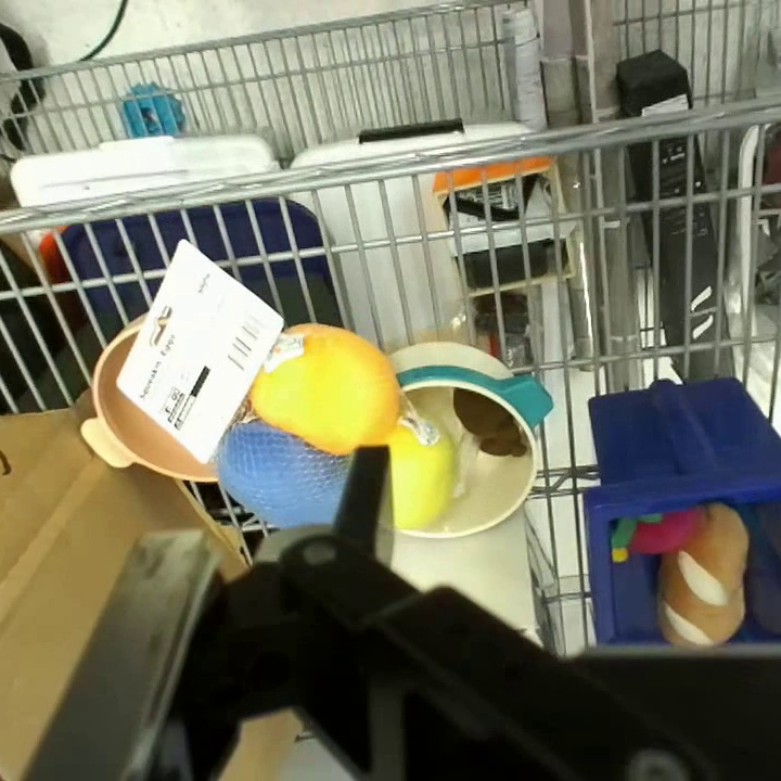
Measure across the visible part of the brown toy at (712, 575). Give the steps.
Actual size ≈ 5.6 cm
Endpoints: (659, 572), (743, 577)
Apparent size = sqrt((743 - 659)^2 + (577 - 572)^2) = 84 px
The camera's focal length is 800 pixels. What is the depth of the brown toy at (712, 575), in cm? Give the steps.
Depth = focal length * actual size / apparent size = 800 * 5.6 / 84 = 53.3 cm
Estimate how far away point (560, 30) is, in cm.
92.3
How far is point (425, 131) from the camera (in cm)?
86.2
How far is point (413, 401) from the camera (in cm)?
50.0
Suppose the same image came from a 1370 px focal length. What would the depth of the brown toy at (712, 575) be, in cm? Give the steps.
Depth = focal length * actual size / apparent size = 1370 * 5.6 / 84 = 91.3 cm
